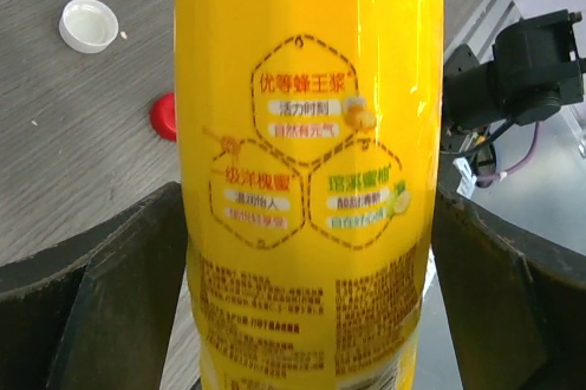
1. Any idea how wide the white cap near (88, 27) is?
3.1 centimeters
